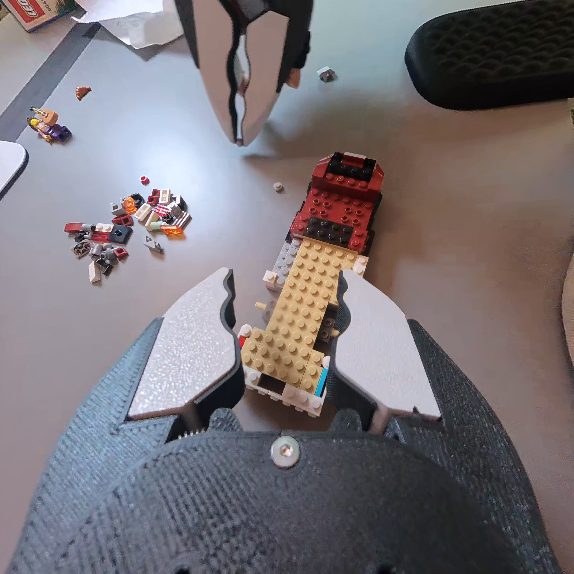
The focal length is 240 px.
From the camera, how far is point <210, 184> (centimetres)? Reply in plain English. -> Somewhere near 22.8 centimeters.
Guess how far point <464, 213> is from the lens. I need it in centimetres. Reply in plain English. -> Point <464, 213> sits about 19.4 centimeters away.
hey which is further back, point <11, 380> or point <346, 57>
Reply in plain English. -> Point <346, 57>, I'd say.
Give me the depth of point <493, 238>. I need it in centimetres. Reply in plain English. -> The camera is 18.5 centimeters from point <493, 238>.
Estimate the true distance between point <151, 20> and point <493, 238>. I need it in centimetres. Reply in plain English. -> Best guess: 44.3 centimeters.
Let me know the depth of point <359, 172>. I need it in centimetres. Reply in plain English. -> I'd say 17.0 centimeters.
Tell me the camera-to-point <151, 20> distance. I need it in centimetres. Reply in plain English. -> 29.1 centimeters or so.
